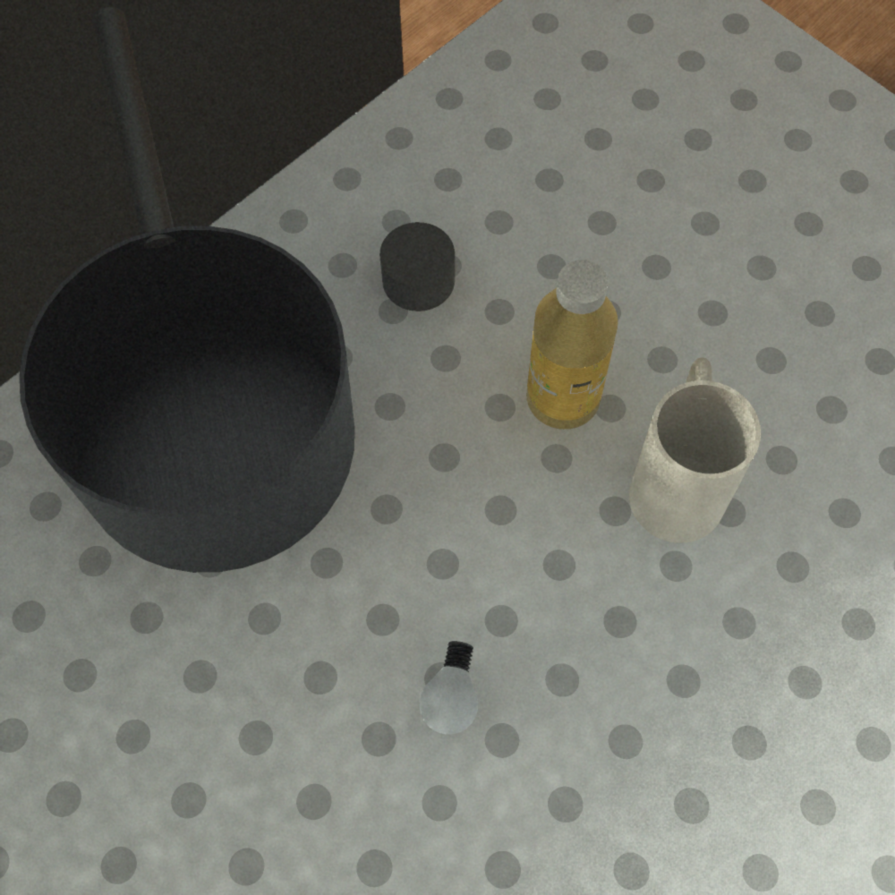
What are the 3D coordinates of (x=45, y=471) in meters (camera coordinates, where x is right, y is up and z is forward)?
(-0.277, -0.016, 0.874)

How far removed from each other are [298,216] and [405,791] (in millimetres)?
434

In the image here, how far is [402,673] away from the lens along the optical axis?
32.04 inches

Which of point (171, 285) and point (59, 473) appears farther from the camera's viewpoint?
point (171, 285)

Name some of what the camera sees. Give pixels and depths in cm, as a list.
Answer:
- mug (699,444): 84.6 cm
- bottle (571,347): 78.2 cm

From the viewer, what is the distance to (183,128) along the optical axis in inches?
54.11

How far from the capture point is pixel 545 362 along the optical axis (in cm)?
81.0

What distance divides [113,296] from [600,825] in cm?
46.5

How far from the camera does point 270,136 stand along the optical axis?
1505mm

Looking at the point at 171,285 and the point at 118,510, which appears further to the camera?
the point at 171,285

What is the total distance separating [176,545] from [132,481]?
9.7cm

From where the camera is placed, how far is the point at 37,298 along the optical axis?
54.73 inches

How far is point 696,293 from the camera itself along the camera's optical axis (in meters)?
0.93

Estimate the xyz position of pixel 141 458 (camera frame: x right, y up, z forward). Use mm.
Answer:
(-210, -8, 873)

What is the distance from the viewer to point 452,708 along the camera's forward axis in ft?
2.52

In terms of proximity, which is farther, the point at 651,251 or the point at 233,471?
the point at 651,251

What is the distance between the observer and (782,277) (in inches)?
36.72

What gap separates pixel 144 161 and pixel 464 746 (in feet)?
1.41
